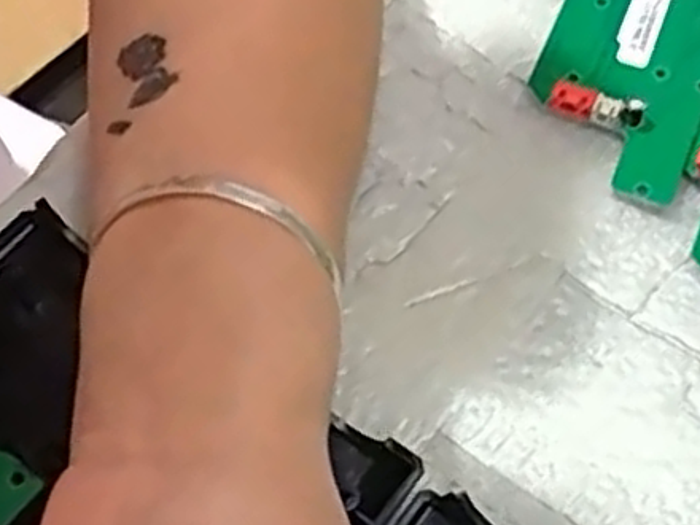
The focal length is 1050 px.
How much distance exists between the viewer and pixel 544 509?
269 millimetres

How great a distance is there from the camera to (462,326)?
294 mm

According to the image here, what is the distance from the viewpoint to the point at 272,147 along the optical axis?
0.759 ft

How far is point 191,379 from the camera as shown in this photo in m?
0.196

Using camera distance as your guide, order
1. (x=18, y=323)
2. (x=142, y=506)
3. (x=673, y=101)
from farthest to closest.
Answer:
(x=673, y=101)
(x=18, y=323)
(x=142, y=506)

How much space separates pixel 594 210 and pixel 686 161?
0.105ft

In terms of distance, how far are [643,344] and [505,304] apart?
41 mm

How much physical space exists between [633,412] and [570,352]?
0.079 ft

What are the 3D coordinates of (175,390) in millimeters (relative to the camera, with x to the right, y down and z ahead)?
(-31, 23, 196)

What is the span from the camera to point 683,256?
301 mm

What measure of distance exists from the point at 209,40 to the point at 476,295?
10.4 cm

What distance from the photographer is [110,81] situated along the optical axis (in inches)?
10.52

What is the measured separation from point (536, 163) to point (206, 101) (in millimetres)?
121

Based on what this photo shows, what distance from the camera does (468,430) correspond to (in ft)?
0.917

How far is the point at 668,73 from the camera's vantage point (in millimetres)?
329

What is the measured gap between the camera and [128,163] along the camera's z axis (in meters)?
0.244

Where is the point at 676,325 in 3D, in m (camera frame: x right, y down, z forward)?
(0.093, 0.018, 0.292)

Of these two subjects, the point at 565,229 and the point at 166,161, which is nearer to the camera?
the point at 166,161

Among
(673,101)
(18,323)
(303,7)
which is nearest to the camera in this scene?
(303,7)

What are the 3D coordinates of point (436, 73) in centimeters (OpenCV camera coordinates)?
(2.8, -6.0, 33.7)

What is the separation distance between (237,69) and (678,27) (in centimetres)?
16.9

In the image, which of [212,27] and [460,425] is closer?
[212,27]

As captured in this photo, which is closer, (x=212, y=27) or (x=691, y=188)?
(x=212, y=27)
